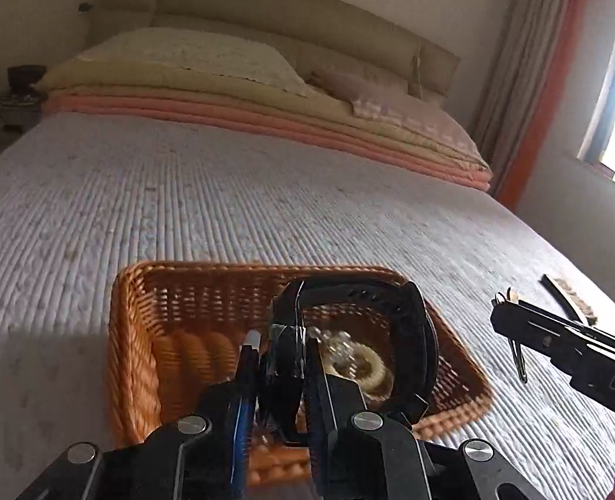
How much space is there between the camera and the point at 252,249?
469 mm

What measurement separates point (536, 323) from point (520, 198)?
218.8 centimetres

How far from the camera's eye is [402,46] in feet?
5.368

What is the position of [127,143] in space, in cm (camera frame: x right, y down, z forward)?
(-38.2, -23.4, 68.6)

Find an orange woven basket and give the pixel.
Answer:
[141,340]

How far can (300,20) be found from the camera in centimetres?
141.7

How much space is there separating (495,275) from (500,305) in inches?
22.61

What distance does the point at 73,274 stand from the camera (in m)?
0.313

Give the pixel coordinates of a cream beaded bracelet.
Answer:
(372,373)

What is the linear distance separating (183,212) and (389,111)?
0.979 m

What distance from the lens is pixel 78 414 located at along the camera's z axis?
0.657ft

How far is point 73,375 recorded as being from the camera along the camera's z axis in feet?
0.734

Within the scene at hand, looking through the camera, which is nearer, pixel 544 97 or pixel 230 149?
pixel 230 149

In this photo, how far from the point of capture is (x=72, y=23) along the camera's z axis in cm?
118.7

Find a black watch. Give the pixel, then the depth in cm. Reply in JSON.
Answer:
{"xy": [411, 347], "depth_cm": 13.3}

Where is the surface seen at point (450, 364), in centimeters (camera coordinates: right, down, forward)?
(13.3, 10.3, 30.2)

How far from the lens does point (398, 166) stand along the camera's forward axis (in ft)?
4.239

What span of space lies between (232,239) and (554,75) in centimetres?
216.3

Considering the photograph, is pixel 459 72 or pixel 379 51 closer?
pixel 379 51

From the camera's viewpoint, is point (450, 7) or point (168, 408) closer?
point (168, 408)
